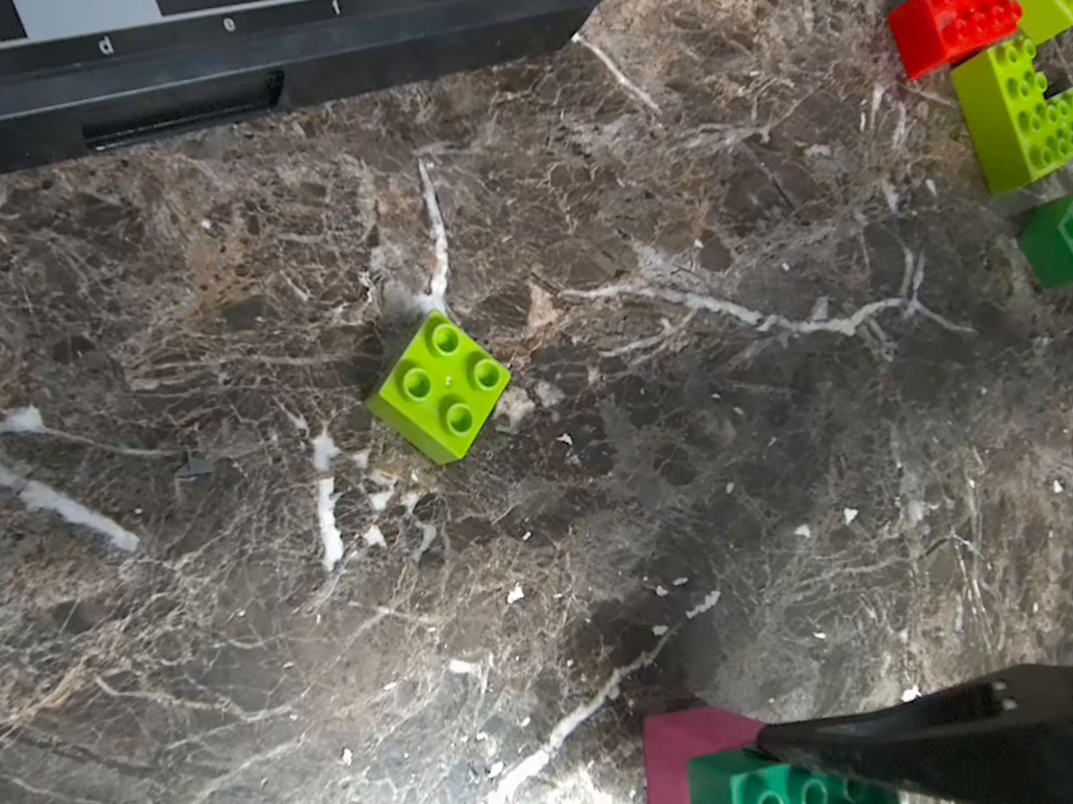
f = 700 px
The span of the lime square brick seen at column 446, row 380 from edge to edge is 3 centimetres.
